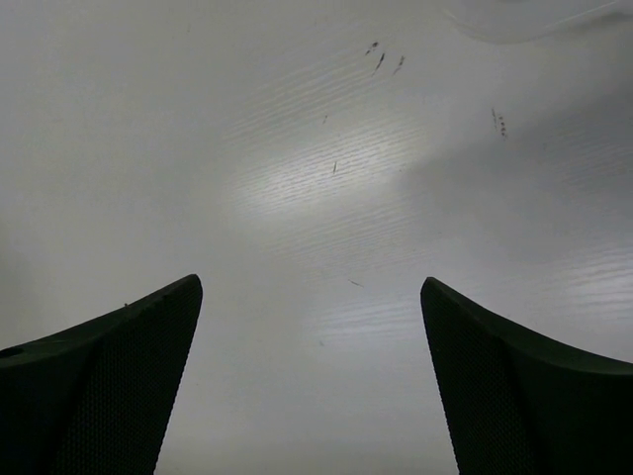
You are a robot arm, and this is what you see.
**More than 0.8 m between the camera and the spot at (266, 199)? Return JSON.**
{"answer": false}

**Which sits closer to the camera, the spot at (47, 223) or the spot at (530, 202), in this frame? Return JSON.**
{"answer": "spot at (530, 202)"}

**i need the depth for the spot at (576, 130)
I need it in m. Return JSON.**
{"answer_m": 0.236}

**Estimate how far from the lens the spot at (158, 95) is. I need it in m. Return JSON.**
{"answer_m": 0.341}

